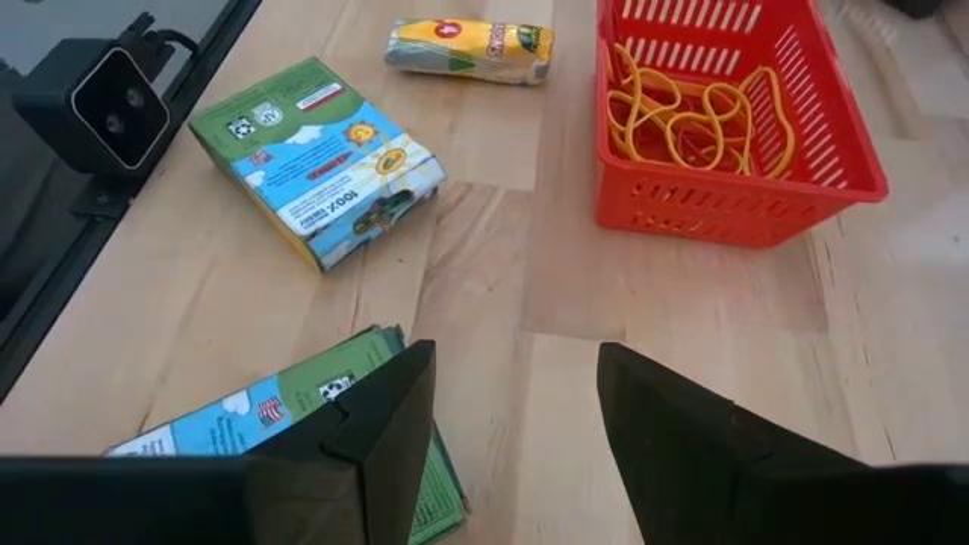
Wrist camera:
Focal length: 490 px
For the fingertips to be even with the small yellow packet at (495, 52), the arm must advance 0.207 m.
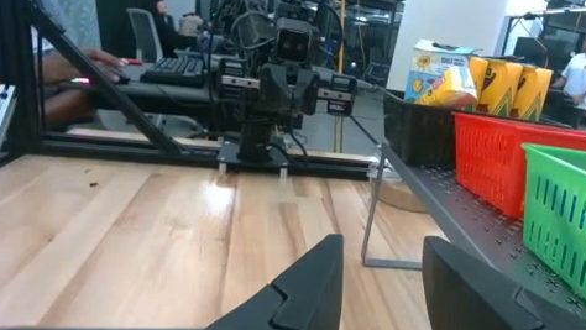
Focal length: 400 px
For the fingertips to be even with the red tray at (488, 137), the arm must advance 0.182 m.
